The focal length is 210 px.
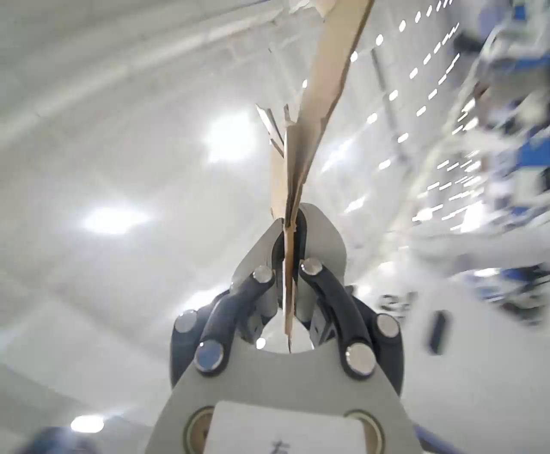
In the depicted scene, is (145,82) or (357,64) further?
(357,64)

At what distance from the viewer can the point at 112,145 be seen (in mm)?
2557

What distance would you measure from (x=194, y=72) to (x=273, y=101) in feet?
4.292

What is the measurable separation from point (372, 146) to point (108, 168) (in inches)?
198.41

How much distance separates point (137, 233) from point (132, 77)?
6.885 feet

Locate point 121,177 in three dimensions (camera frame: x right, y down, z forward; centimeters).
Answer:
(-216.1, -49.3, 264.9)

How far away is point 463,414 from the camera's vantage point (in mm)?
224

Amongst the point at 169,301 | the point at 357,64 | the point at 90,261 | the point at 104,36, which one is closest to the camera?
the point at 104,36

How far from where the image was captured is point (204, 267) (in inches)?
128.41

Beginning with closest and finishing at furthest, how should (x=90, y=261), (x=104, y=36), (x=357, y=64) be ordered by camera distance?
(x=104, y=36) < (x=90, y=261) < (x=357, y=64)

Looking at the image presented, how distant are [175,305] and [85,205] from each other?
190.8 cm

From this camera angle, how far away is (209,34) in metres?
2.799

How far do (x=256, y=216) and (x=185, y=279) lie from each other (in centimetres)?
153.6

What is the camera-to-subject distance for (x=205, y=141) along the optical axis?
10.079ft

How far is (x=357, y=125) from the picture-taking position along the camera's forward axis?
176.00 inches

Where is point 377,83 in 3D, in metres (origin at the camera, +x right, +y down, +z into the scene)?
(2.215, -2.961, 4.582)

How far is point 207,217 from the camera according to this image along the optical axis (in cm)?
320.4

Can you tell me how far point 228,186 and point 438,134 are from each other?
19.669ft

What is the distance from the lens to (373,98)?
15.050ft

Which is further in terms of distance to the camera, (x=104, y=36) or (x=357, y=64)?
(x=357, y=64)

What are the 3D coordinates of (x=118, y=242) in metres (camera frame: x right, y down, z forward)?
(-2.274, 0.407, 2.722)

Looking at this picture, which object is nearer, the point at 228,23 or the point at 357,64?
the point at 228,23

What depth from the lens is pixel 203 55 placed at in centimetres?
294.4
